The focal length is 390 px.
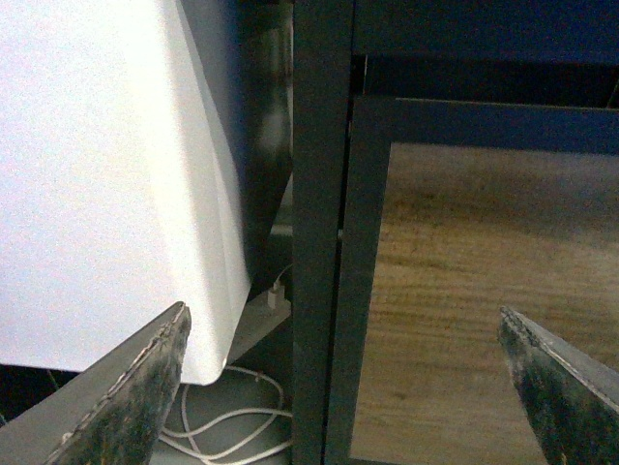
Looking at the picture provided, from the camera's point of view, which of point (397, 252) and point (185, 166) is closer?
point (185, 166)

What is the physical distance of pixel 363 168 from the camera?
0.261m

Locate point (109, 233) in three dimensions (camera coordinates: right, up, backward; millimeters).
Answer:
(-131, 2, -253)

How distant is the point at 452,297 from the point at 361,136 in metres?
0.163

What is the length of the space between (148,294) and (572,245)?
319 mm

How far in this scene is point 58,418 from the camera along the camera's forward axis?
6.2 centimetres

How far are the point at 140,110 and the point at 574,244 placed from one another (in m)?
0.314

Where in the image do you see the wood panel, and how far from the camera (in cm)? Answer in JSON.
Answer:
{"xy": [464, 301], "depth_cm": 32.4}

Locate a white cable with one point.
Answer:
[227, 418]

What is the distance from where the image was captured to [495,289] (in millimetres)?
315

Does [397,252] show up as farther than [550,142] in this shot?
Yes

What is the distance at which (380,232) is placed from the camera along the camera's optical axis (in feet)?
0.960

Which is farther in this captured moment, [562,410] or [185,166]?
[185,166]

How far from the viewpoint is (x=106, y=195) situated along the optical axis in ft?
0.784

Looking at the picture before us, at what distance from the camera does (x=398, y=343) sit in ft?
1.172

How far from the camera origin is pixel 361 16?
0.673ft

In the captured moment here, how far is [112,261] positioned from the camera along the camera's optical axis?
264 mm

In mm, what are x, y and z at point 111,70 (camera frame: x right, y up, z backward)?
(-104, 87, -201)

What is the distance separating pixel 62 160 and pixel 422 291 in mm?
275
